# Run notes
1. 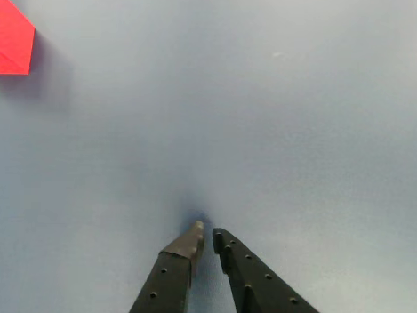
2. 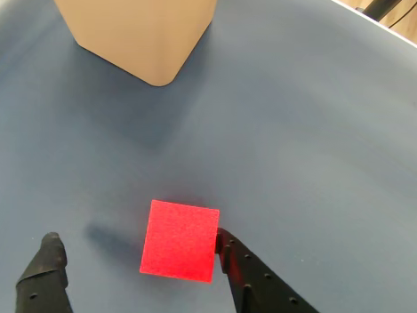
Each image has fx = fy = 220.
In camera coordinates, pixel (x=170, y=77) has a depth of 6 in.
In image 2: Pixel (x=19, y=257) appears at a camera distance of 5 in.
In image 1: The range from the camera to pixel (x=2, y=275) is 5 in.
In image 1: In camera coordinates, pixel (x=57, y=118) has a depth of 5 in.
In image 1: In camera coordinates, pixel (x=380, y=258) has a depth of 6 in.
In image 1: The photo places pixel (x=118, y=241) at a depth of 5 in.
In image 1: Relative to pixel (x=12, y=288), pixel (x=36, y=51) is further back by 1 in.
